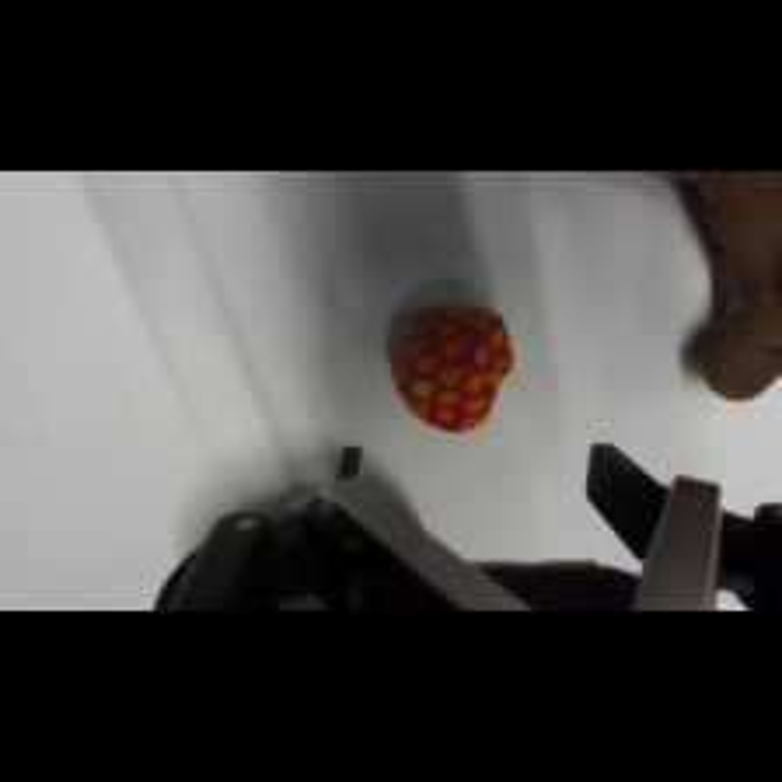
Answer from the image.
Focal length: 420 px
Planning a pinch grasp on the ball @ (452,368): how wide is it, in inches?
roughly 2.4 inches
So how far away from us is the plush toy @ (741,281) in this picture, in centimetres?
roughly 23.3 centimetres
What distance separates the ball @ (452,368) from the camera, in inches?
roughly 8.5 inches
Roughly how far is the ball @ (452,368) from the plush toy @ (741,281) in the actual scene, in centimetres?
roughly 17.0 centimetres
